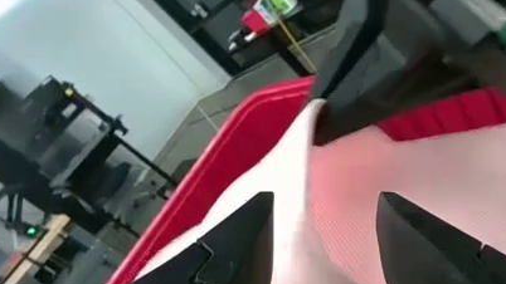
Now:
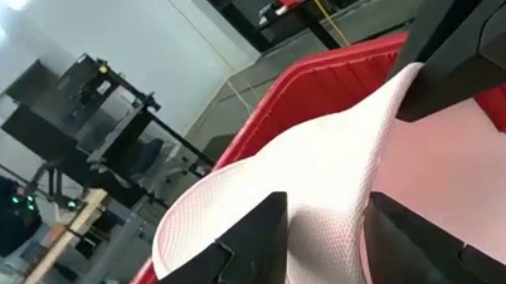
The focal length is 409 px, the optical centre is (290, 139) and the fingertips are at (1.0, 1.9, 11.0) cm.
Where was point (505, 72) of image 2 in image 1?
[385, 109]
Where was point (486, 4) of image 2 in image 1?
[363, 61]
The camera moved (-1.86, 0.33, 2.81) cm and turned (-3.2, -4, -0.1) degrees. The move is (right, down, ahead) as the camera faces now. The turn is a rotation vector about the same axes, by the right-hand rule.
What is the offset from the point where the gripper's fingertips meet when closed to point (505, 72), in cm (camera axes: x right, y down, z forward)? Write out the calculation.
Same point in image 1: (385, 109)
Lens distortion: small
Corrected for the turn = (385, 109) rotated by (3.2, 4, 0.1) degrees = (416, 85)
Disparity in x = 416 - 505 = -89 px
Pixels from centre = 416 - 290 = 126 px
Depth = (focal length * move right - pixels from centre * move ahead) / disparity = (409 * (-1.86) - 126 * 2.81) / (-89) = (-760.74 - 354.06) / (-89) = -1114.8 / (-89) = 12.5 cm
Right of the camera = (x - centre x) * depth / focal length = (505 - 290) * 12.5 / 409 = 6.6 cm
Down from the camera = (y - centre y) * depth / focal length = (72 - 139) * 12.5 / 409 = -2.0 cm
From the fingertips = (right, down, depth) - fingertips = (6.6, -2.0, 12.5) - (1.0, 1.9, 11.0) = (5.6, -3.9, 1.5) cm
If I closed now, would that point be between the fingertips? no
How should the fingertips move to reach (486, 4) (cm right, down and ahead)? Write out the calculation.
Same point in image 1: (363, 61)
Lens distortion: small
Corrected for the turn = (363, 61) rotated by (3.2, 4, 0.1) degrees = (394, 36)
Disparity in x = 394 - 486 = -92 px
Pixels from centre = 394 - 290 = 104 px
Depth = (focal length * move right - pixels from centre * move ahead) / disparity = (409 * (-1.86) - 104 * 2.81) / (-92) = (-760.74 - 292.24) / (-92) = -1052.98 / (-92) = 11.4 cm
Right of the camera = (x - centre x) * depth / focal length = (486 - 290) * 11.4 / 409 = 5.5 cm
Down from the camera = (y - centre y) * depth / focal length = (4 - 139) * 11.4 / 409 = -3.8 cm
From the fingertips = (right, down, depth) - fingertips = (5.5, -3.8, 11.4) - (1.0, 1.9, 11.0) = (4.5, -5.7, 0.4) cm
If I closed now, would that point be between the fingertips? no
